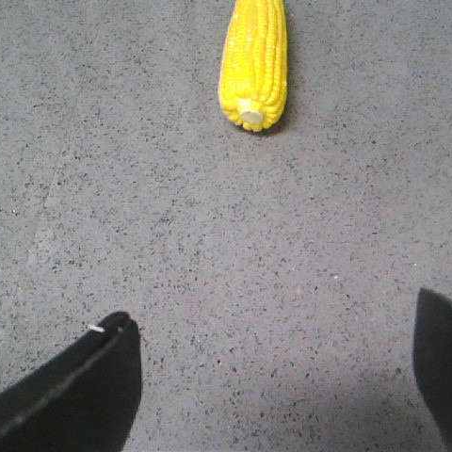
1. Should you shift left or right to be lined up with the corn at <251, 89>?
Left
2. From this vantage point, how far off is the corn at <251, 89>?
13.0 inches
3. From the gripper's perspective, how far above or below its aim is the corn at <251, 89>?
Up: 1.5 inches
